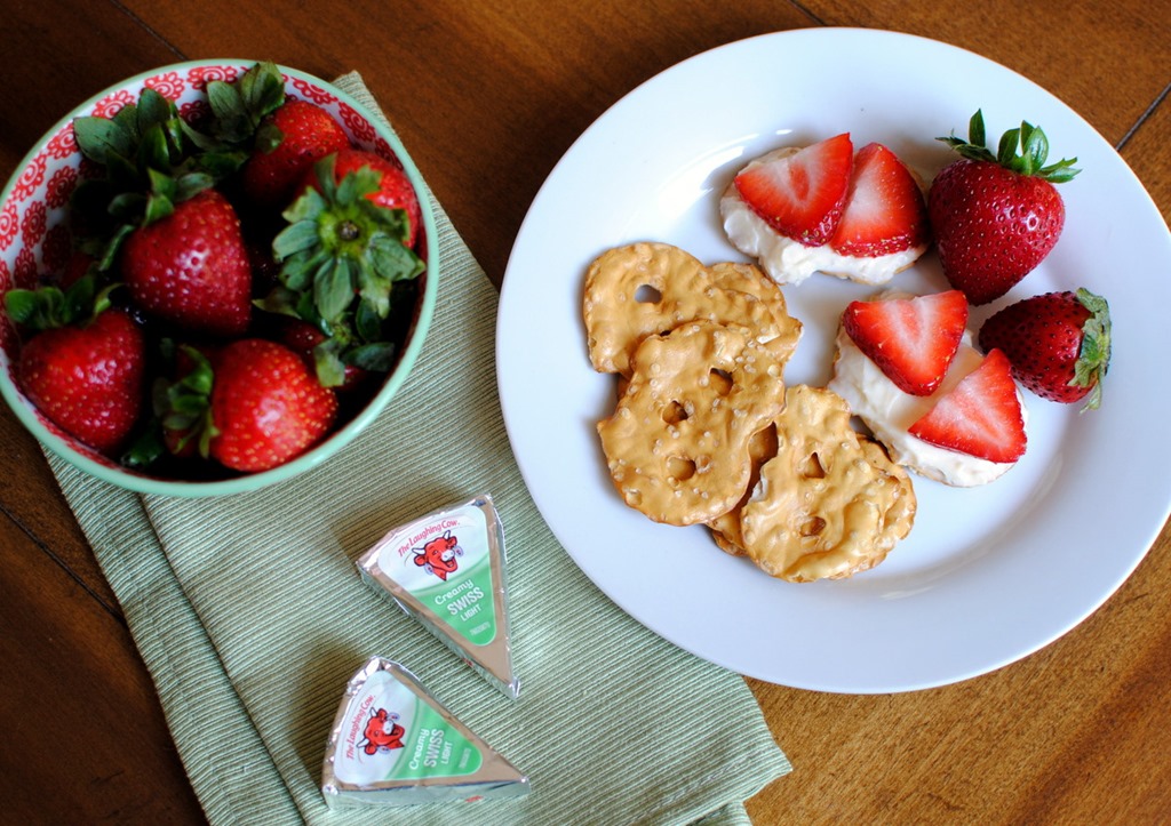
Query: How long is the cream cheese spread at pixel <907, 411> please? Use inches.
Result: 2.2 in
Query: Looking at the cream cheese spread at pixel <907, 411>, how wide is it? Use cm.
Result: 3.9 cm
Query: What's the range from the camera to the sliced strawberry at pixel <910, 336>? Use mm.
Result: 410 mm
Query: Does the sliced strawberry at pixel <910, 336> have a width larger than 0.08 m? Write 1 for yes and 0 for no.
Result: 0
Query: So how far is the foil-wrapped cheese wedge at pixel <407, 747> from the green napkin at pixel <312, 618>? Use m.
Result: 0.046 m
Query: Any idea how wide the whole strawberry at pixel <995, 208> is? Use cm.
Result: 3.8 cm
